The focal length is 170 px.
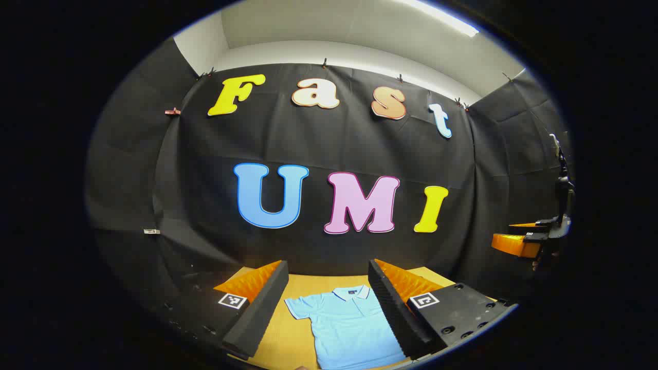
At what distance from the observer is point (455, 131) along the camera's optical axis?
0.78 m

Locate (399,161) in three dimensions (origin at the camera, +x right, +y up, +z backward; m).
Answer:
(0.355, 0.157, -0.758)

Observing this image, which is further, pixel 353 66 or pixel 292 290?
pixel 353 66

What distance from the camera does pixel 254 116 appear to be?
26.30 inches

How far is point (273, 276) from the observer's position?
0.354 feet

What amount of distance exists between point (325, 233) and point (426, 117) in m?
0.94

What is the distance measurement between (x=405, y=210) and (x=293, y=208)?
0.55 meters

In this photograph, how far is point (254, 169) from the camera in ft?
2.18

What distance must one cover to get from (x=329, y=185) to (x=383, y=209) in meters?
0.29

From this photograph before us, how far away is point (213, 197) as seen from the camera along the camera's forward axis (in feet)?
2.14

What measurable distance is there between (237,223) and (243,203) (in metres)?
0.12

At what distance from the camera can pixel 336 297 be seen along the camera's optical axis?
1.841 feet

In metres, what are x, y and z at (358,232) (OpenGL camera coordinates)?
(0.143, -0.232, -0.752)

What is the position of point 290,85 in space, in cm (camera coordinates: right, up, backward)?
(-20.0, 62.0, -68.9)

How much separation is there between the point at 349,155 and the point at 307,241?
493 millimetres

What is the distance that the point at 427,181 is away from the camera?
770mm

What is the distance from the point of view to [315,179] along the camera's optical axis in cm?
71.0

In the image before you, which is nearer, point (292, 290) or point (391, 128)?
point (292, 290)

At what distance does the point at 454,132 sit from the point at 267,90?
116.4 centimetres

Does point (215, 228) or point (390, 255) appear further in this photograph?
point (390, 255)

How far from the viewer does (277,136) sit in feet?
2.22
